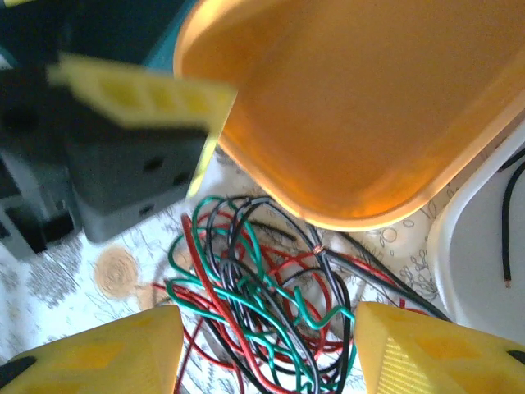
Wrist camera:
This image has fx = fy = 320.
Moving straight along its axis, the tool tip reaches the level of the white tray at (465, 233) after 0.093 meters.
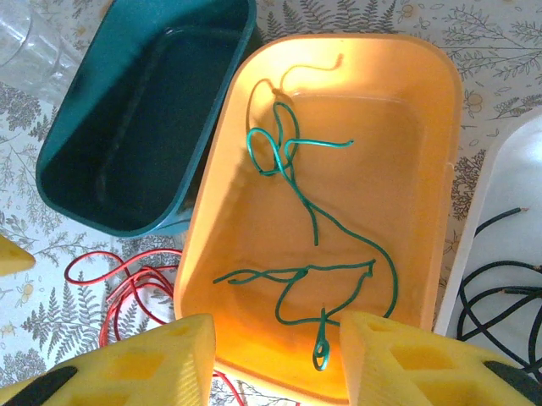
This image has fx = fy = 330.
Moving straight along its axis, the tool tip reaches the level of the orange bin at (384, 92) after 0.209 meters.
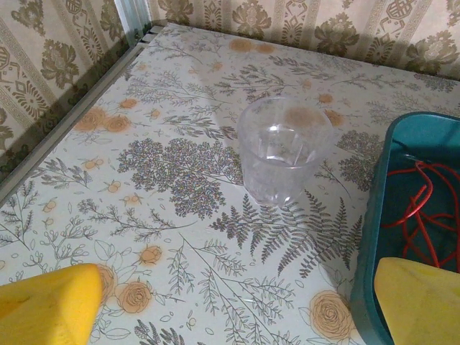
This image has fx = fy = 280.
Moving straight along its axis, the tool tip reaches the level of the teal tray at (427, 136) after 0.221 meters.
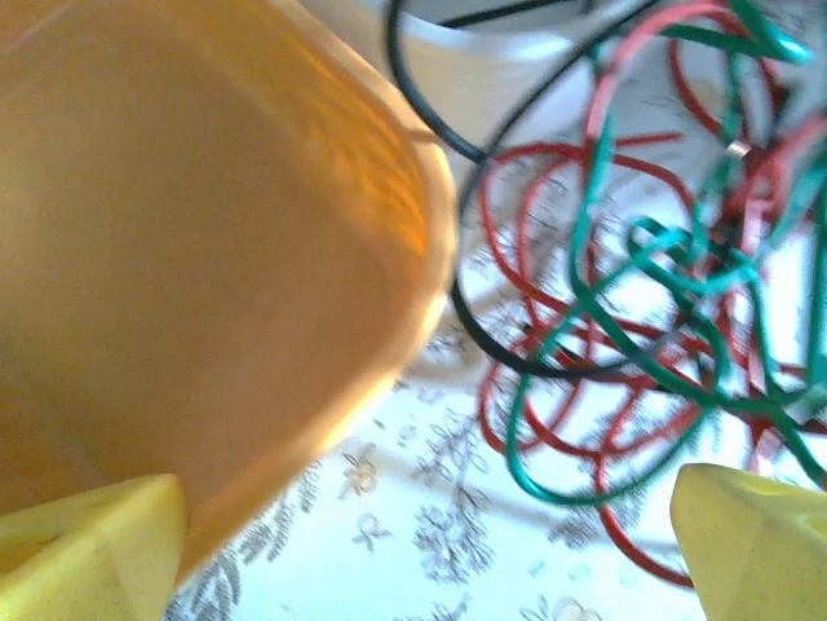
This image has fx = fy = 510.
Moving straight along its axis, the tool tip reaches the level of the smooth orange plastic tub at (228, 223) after 0.111 meters.
